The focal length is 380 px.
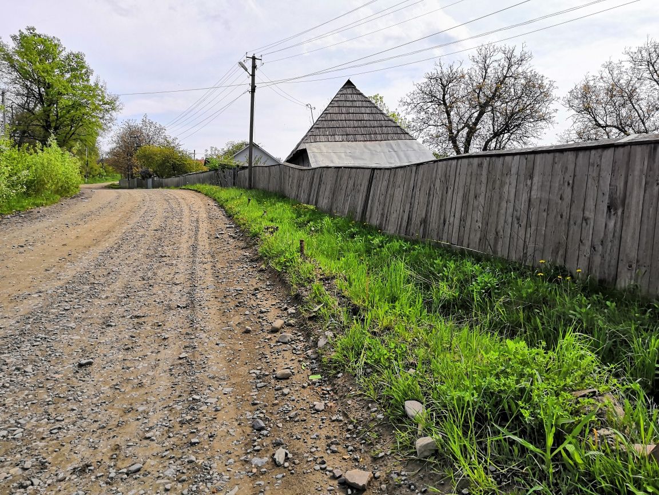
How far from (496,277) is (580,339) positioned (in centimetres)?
144

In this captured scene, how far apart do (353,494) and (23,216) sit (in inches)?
500

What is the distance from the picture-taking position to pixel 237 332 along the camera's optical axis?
434 cm

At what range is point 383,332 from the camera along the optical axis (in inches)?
143

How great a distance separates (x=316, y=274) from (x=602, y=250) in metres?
3.34

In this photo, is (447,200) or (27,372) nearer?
(27,372)

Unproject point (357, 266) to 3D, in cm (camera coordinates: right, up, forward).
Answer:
(40, -26, 541)

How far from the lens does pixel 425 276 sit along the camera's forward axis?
508 centimetres

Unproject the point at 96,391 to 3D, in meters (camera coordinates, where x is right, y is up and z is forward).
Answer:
(-1.95, -1.21, 3.19)

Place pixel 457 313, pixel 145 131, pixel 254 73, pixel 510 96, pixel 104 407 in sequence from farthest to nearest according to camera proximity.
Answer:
pixel 145 131
pixel 510 96
pixel 254 73
pixel 457 313
pixel 104 407

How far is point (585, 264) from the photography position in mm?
4164

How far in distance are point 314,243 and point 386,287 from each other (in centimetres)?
262

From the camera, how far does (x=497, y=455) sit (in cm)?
207

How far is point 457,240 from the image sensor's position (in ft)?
19.5

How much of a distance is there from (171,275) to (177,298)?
106cm

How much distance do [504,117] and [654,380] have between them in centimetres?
2845

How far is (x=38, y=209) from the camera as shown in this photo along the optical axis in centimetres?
1230

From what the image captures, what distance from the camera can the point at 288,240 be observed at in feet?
23.1

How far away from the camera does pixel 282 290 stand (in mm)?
5406

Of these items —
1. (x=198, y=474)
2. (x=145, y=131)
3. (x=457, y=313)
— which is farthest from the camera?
(x=145, y=131)

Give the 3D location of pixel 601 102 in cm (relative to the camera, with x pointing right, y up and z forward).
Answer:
(1767, 938, 2470)

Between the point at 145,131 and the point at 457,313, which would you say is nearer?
the point at 457,313
